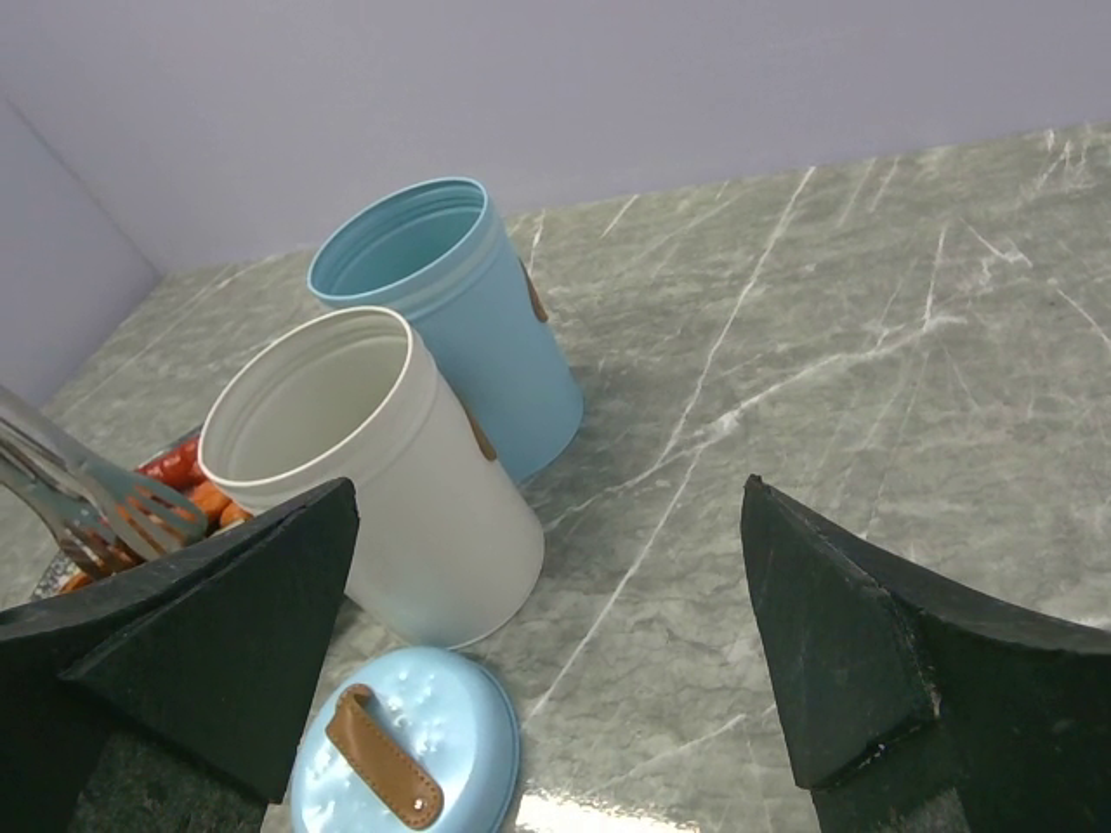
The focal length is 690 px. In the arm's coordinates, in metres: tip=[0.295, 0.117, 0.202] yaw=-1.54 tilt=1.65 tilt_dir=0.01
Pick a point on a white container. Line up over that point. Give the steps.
White container: at (349, 398)
Where the gripper would land: (721, 772)
Offset right in the image ≈ -0.147 m
Offset up in the image ≈ 0.160 m
Image right, in the arm's axes = (cos(yaw), sin(yaw)) = (cos(-1.54), sin(-1.54)) = (0.031, -1.000)
Image up, in the arm's axes = (-sin(yaw), cos(yaw)) = (1.000, 0.031)
Move = offset right · image right + offset up · image up = -0.147 · (0.031, -1.000) + 0.160 · (1.000, 0.031) = (0.155, 0.152) m
New position = tip + move = (0.295, 0.117) + (0.155, 0.152) = (0.450, 0.269) m
Distance to move = √(0.155² + 0.152²) = 0.217 m
Already lined up (within 0.02 m)? 0.217 ≥ 0.02, so no
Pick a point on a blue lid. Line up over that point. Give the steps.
Blue lid: at (438, 703)
Where the gripper would land: (721, 772)
Offset right in the image ≈ -0.121 m
Offset up in the image ≈ 0.033 m
Image right, in the arm's axes = (cos(yaw), sin(yaw)) = (cos(-1.54), sin(-1.54)) = (0.031, -1.000)
Image up, in the arm's axes = (-sin(yaw), cos(yaw)) = (1.000, 0.031)
Move = offset right · image right + offset up · image up = -0.121 · (0.031, -1.000) + 0.033 · (1.000, 0.031) = (0.029, 0.122) m
New position = tip + move = (0.295, 0.117) + (0.029, 0.122) = (0.324, 0.239) m
Distance to move = √(0.029² + 0.122²) = 0.125 m
Already lined up (within 0.02 m)? 0.125 ≥ 0.02, so no
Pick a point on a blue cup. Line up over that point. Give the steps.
Blue cup: at (495, 330)
Where the gripper would land: (721, 772)
Offset right in the image ≈ -0.073 m
Offset up in the image ≈ 0.197 m
Image right, in the arm's axes = (cos(yaw), sin(yaw)) = (cos(-1.54), sin(-1.54)) = (0.031, -1.000)
Image up, in the arm's axes = (-sin(yaw), cos(yaw)) = (1.000, 0.031)
Move = offset right · image right + offset up · image up = -0.073 · (0.031, -1.000) + 0.197 · (1.000, 0.031) = (0.195, 0.079) m
New position = tip + move = (0.295, 0.117) + (0.195, 0.079) = (0.490, 0.196) m
Distance to move = √(0.195² + 0.079²) = 0.210 m
Already lined up (within 0.02 m)? 0.210 ≥ 0.02, so no
